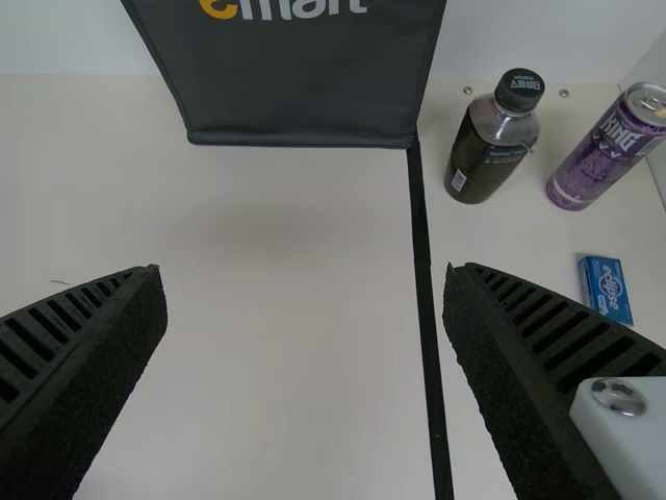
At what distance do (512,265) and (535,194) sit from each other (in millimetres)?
109

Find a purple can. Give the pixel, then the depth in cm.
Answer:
(609, 152), 41.2 cm

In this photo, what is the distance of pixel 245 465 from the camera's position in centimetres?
38.4

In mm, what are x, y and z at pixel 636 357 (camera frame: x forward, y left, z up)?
(72, -54, -19)

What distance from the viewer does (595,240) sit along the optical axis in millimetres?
491

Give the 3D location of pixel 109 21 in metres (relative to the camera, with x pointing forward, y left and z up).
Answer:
(0.518, 0.288, 0.292)

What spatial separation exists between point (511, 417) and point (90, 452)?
79 millimetres

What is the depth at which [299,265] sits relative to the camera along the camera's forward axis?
47.1 centimetres

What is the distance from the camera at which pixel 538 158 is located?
1.777 ft

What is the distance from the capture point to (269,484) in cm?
37.7

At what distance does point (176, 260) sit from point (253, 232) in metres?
0.094

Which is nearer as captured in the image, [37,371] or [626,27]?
[37,371]

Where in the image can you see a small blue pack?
(606, 290)

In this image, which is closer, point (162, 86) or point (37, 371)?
point (37, 371)

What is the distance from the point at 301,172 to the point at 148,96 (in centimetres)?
25.7

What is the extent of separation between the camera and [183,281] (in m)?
0.461

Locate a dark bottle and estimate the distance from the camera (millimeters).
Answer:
[488,146], 407 millimeters

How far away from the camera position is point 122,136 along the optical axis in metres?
0.546

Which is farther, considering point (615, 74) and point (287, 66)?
point (615, 74)

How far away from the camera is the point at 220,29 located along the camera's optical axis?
392 millimetres
